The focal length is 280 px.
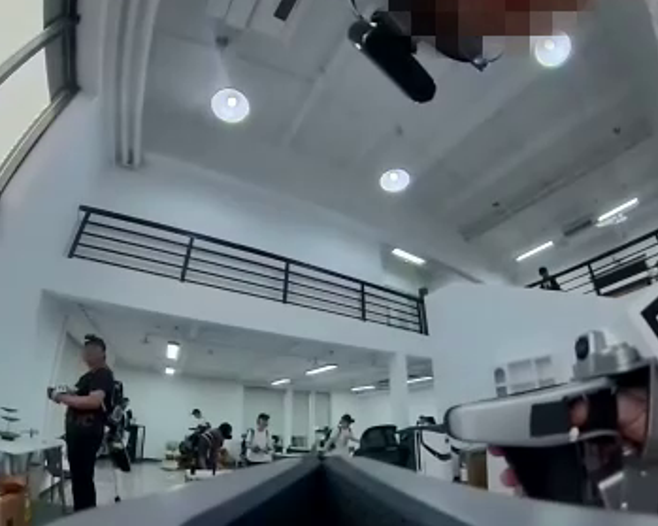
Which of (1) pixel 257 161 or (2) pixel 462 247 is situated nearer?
(1) pixel 257 161

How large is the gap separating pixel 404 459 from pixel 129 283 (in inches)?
140.78

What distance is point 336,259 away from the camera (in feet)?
17.74

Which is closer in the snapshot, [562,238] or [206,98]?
[206,98]

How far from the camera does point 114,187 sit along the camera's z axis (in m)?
3.75

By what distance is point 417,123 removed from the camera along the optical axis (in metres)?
5.14

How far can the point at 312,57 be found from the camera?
416.5 cm

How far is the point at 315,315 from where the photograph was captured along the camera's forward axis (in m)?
4.35

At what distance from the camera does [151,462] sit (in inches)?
209.85

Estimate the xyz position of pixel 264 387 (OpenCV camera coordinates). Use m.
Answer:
(-1.784, 3.391, 7.187)

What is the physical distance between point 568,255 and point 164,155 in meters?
10.70

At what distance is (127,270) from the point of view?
3201 mm

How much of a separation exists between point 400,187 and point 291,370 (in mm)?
4810

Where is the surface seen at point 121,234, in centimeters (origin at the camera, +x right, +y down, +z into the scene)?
(-285.6, -49.1, 348.2)

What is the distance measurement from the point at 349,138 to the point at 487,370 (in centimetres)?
484.9

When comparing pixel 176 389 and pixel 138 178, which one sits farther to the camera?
pixel 176 389

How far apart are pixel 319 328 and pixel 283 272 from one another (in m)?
1.09

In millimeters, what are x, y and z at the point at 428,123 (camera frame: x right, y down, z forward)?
(1854, -2676, 5133)

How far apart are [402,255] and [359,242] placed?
7.899 ft

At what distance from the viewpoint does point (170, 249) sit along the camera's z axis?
3.79m

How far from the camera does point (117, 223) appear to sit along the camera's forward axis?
11.529 ft
